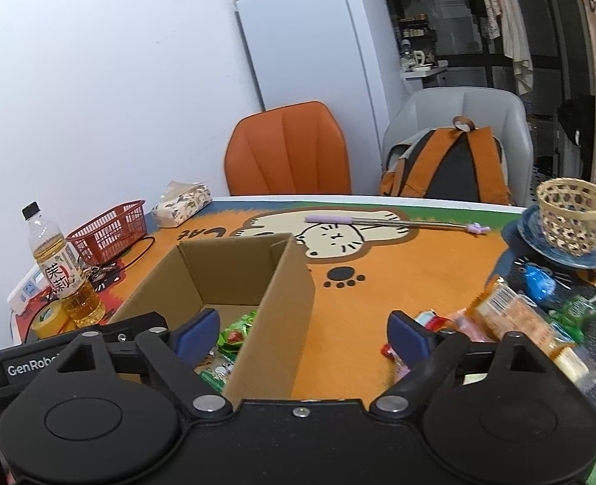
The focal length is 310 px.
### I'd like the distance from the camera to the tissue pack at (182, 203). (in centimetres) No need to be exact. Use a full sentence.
The tissue pack at (182, 203) sits 71 cm from the camera.

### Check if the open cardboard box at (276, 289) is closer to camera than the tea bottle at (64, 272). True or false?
True

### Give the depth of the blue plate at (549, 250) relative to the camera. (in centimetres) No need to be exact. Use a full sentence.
The z-distance from the camera to the blue plate at (549, 250) is 28 cm.

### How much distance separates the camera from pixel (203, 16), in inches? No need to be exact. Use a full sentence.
The z-distance from the camera to pixel (203, 16) is 37 in.

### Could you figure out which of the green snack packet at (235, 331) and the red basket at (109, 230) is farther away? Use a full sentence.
Of the green snack packet at (235, 331) and the red basket at (109, 230), the more distant from the viewpoint is the red basket.

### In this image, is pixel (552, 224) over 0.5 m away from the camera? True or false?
False

